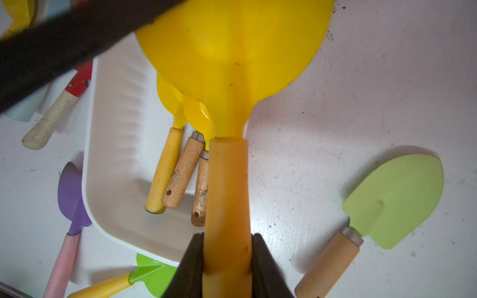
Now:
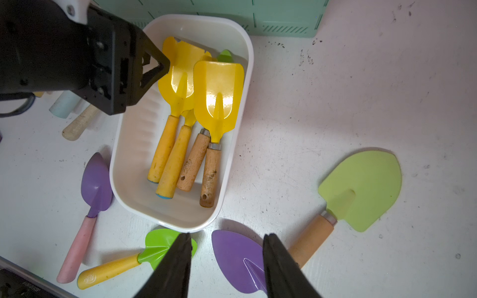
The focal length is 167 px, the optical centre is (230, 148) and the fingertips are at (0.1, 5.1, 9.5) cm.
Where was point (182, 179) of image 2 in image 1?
[168, 194]
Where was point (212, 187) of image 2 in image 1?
[205, 204]
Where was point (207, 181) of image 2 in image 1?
[200, 197]
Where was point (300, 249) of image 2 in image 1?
[322, 280]
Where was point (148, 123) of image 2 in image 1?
[130, 125]
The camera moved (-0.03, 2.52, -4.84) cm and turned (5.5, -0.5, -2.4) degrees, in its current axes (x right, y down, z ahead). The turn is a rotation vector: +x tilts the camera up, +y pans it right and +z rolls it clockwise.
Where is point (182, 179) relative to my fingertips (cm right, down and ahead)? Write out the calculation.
In image 1: (168, 194)
Lens distortion: small
Corrected for the turn = (168, 194) rotated by (-5.5, 0.5, 2.4) degrees = (165, 209)
Disparity in y = 209 − 179 = 30 px
Pixels from centre = 209 − 148 = 61 px
Depth = (focal length × move down − pixels from centre × move ahead) / disparity = (167 × 2.52 − 61 × (-4.84)) / 30 = (420.84 − (-295.24)) / 30 = 716.08 / 30 = 23.9 cm
Right of the camera ≈ -6.9 cm
Down from the camera ≈ 4.2 cm
From the fingertips = (right, down, depth) − fingertips = (-6.9, 4.2, 23.9) − (0.1, 5.1, 9.5) = (-7.0, -0.9, 14.4) cm
If I closed now, would that point be between the fingertips? no
